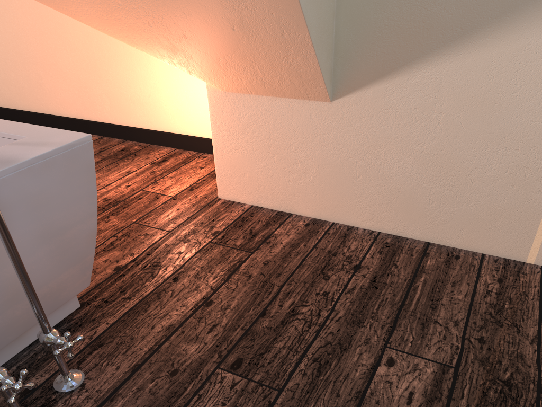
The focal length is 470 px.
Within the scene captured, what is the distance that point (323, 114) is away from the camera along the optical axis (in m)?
1.90

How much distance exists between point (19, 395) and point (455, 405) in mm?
1233

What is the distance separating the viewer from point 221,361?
1.44 m

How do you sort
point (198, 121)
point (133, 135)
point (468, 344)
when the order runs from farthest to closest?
point (133, 135) > point (198, 121) > point (468, 344)

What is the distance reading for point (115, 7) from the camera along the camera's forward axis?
176 centimetres

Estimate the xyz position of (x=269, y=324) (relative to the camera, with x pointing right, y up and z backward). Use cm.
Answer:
(-1, -34, -157)

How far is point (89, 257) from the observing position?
1518mm

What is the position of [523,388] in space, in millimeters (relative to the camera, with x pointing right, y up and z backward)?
(710, -468, -1321)

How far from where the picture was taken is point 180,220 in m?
2.20

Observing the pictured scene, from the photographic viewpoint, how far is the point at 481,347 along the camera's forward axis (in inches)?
57.4

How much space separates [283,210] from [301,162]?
0.95ft

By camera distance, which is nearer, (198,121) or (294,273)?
(294,273)

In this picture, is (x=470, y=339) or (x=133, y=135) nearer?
(x=470, y=339)

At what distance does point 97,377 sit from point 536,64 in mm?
1662

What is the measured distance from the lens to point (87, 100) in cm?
325

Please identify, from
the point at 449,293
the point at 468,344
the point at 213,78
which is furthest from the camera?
the point at 213,78

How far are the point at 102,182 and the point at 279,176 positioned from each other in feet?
3.56

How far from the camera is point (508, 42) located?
4.88 feet

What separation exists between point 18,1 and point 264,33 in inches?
92.1

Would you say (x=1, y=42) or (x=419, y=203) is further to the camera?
(x=1, y=42)

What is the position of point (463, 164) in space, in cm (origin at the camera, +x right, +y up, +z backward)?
(72, 22, -174)

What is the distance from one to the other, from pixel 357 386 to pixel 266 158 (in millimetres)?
1127

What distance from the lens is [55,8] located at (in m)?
1.91
